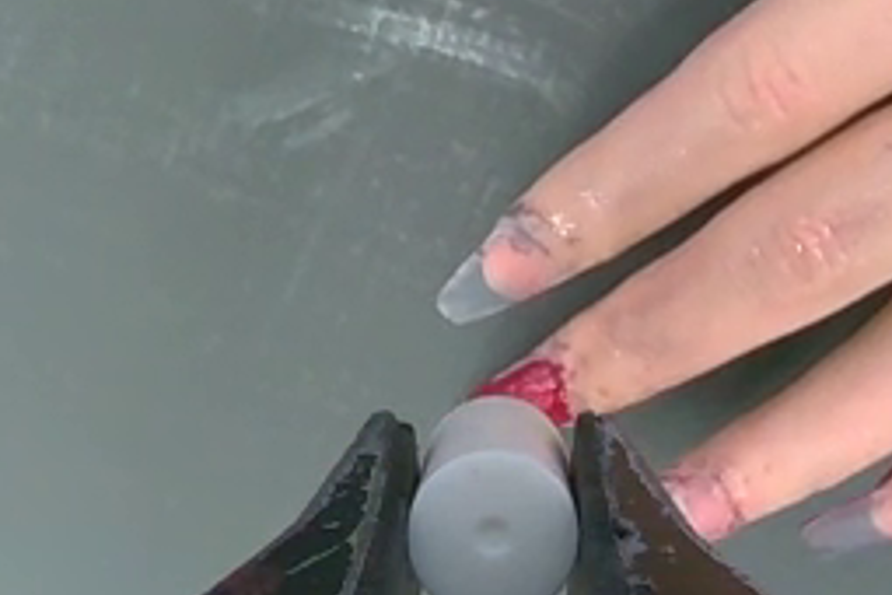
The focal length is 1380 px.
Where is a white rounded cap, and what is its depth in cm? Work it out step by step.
Position in the image: (494, 516)
Edges: (411, 509), (571, 509)
Apparent span = 571 - 411 = 160 px
Actual span: about 1.4 cm
Distance = focal length * actual span / apparent span = 1380 * 1.4 / 160 = 12.1 cm
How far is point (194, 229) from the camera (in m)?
0.194
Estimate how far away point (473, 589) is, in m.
0.098
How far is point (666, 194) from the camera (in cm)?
16.6
